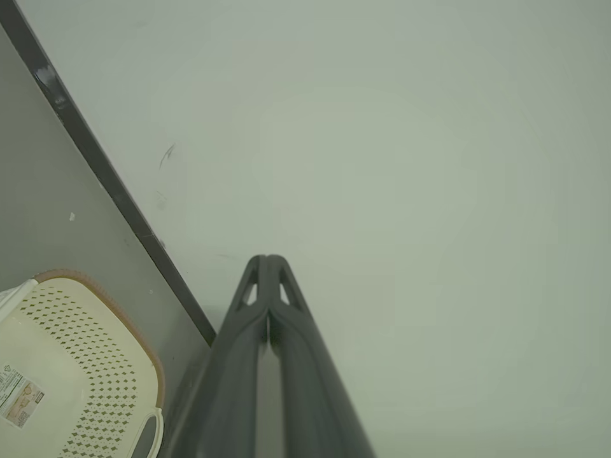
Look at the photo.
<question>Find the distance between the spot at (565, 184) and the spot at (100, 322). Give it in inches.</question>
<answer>30.3 inches</answer>
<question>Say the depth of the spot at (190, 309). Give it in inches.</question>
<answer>32.0 inches</answer>
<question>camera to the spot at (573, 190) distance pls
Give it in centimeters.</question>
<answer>54.5 centimeters</answer>
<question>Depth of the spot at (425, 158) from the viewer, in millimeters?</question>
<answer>543 millimeters</answer>
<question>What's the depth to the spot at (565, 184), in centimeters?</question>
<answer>54.1 centimeters</answer>
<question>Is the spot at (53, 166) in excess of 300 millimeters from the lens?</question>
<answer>yes</answer>
